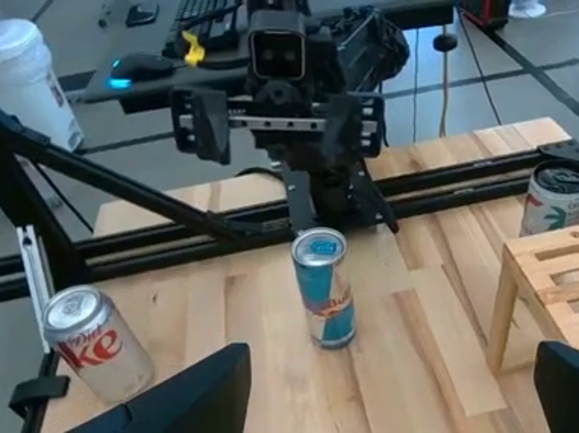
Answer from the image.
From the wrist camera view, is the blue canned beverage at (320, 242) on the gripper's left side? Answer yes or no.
yes

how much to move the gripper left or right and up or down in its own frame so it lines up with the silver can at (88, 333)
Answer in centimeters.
left by 25.5, down by 15.3

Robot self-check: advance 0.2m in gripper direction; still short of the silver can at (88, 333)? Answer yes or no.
yes

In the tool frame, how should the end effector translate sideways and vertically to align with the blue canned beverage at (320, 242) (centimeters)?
left by 4.2, down by 7.9

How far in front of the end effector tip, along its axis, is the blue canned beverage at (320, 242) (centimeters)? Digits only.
35.2

